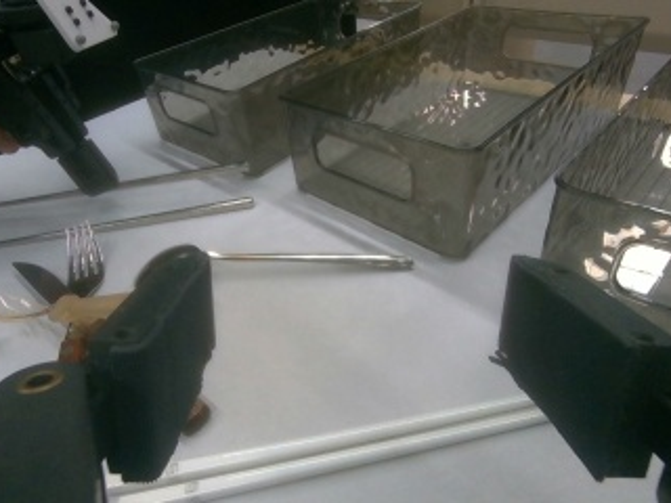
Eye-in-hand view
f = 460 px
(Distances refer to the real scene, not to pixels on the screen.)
What's the straight distance from point (68, 286) over to point (181, 304)? Reply in plain English. It comes to 27.0 cm.
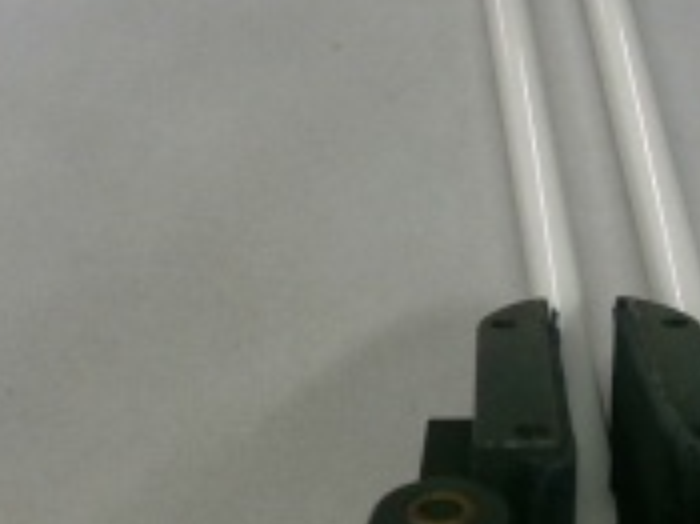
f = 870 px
What's the straight distance from point (130, 302) over to point (190, 314)? Reply in plain English. It comes to 0.8 cm.
